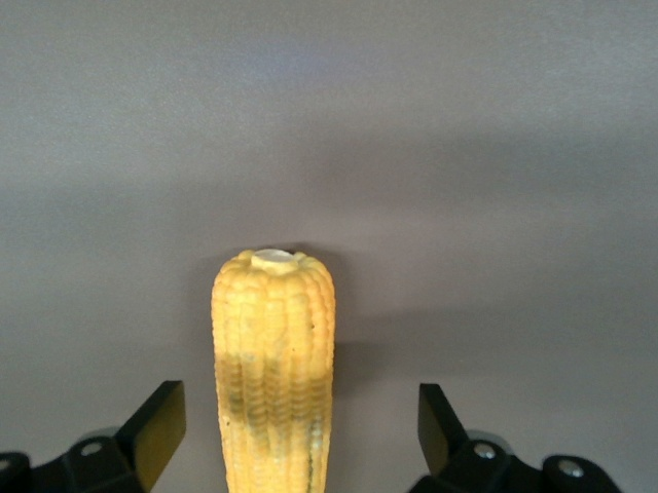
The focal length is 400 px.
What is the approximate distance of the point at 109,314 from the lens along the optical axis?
189mm

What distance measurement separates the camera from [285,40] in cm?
15.5

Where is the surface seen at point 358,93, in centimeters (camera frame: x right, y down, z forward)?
(1.1, -6.2, 16.0)

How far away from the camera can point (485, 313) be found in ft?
0.60

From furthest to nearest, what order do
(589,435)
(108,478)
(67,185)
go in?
(589,435) > (67,185) > (108,478)

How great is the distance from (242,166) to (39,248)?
0.10 m

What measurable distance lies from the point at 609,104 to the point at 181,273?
195 millimetres

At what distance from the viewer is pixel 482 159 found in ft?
0.54

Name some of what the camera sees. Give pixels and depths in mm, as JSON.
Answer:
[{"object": "corn", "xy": [273, 348], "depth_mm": 142}]

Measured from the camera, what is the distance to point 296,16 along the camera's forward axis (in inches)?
6.02

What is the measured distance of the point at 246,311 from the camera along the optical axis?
0.14m

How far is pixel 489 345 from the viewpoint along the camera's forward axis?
0.619 ft

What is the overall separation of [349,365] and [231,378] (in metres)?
0.06

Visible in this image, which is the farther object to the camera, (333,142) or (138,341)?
(138,341)

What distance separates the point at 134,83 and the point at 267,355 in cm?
12.2

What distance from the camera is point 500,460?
0.329 feet

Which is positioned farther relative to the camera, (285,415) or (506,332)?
(506,332)

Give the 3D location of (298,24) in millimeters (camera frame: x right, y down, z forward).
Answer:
(-13, -87, 154)
